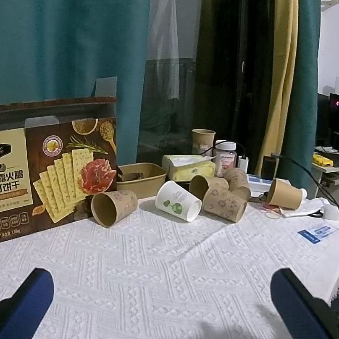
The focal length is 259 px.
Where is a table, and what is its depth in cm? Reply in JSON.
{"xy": [147, 287], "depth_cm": 37.5}
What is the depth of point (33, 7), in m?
0.403
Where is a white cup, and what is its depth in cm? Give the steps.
Location: (179, 202)
Opposite edges: (158, 191), (197, 216)
Size in the image = √((197 − 158)² + (216 − 191)²) = 46 px
Actual size ≈ 10.1 cm
Depth = focal length × actual size / size in the image = 259 × 10.1 / 46 = 56.9 cm
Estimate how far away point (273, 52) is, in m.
0.991
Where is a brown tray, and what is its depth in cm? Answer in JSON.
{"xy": [143, 183], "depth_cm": 63.8}
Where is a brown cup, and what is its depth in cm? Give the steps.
Location: (114, 208)
Opposite edges: (92, 212), (137, 205)
Size in the image = √((137 − 92)² + (212 − 205)²) = 46 px
Actual size ≈ 10.1 cm
Depth = focal length × actual size / size in the image = 259 × 10.1 / 46 = 56.9 cm
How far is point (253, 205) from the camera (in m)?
0.650
